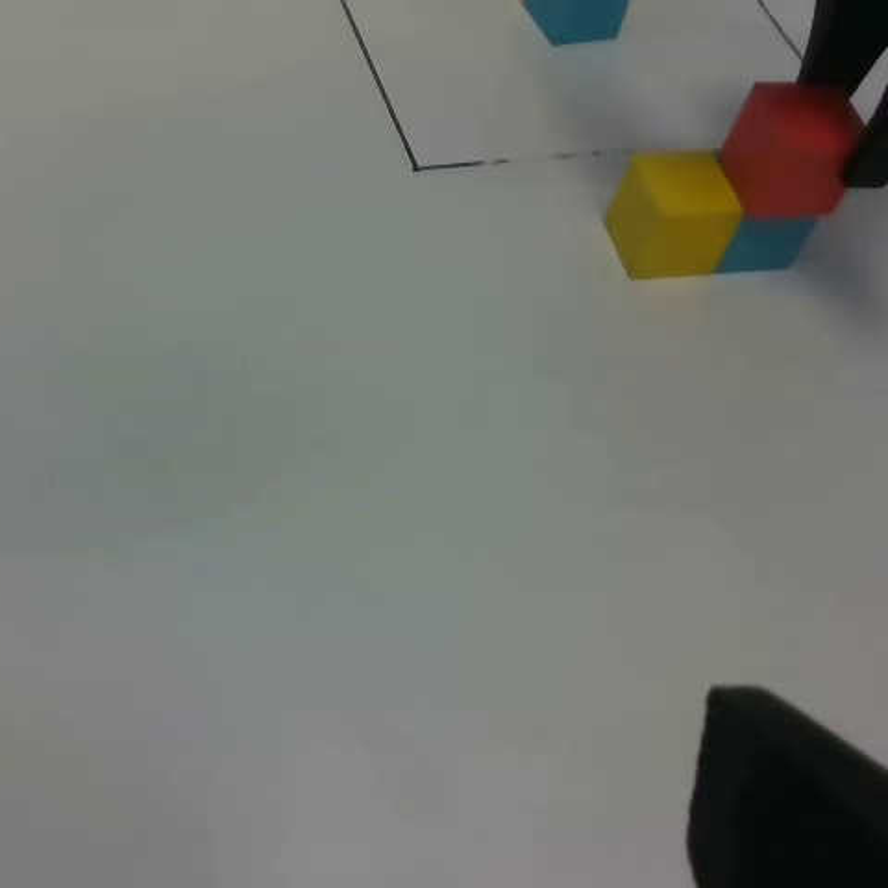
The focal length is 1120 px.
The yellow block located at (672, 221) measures 0.057m across.
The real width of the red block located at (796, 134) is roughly 0.050m.
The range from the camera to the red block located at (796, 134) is 0.455m.
